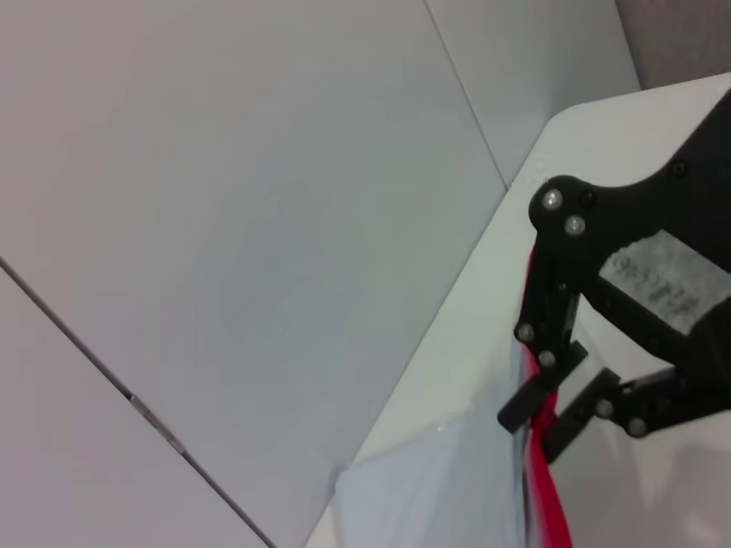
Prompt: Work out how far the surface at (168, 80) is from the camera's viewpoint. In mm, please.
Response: 388 mm

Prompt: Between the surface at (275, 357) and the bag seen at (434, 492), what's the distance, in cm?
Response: 13.0 cm

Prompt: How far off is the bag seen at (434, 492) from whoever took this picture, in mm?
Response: 436 mm

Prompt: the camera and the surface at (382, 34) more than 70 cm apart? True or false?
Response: false

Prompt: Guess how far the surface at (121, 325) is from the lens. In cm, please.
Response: 36.6 cm

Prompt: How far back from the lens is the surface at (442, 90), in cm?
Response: 59.0 cm

